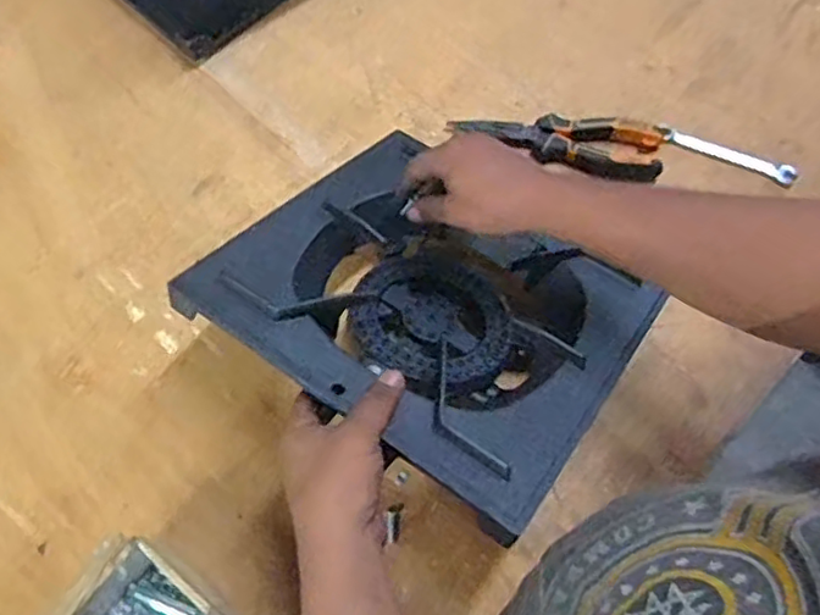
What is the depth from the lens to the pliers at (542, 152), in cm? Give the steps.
Edge pixels: (446, 125), (661, 171)
Physical span across the view ≈ 21.7 cm
Apparent span = √((661 − 446)² + (171 − 125)²) = 220 px
Focal length ≈ 730 px
Distance = focal length × physical span ÷ apparent span = 730 × 21.7 ÷ 220 = 72.0 cm
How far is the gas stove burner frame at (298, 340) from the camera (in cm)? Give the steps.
Edge pixels: (174, 276), (526, 529)
Physical span across the view ≈ 33.9 cm
Apparent span = √((526 − 174)² + (529 − 276)²) = 433 px
Distance = focal length × physical span ÷ apparent span = 730 × 33.9 ÷ 433 = 57.2 cm
